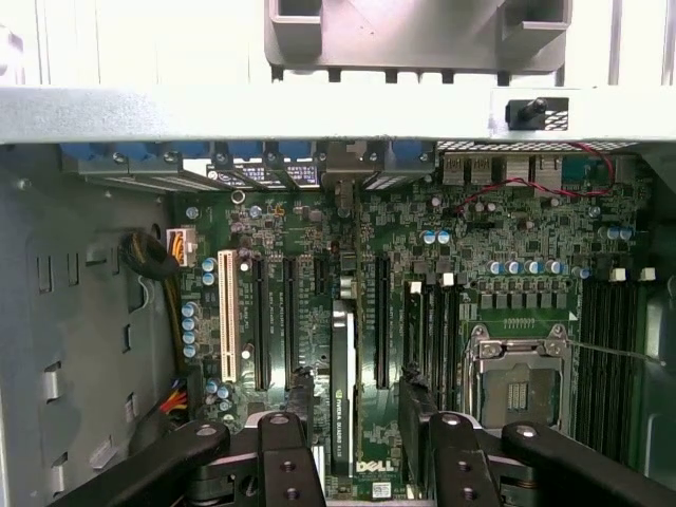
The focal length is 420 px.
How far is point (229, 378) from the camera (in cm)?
27.1
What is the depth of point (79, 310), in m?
0.180
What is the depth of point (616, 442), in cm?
29.3
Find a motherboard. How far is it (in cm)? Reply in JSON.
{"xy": [449, 282], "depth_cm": 26.3}
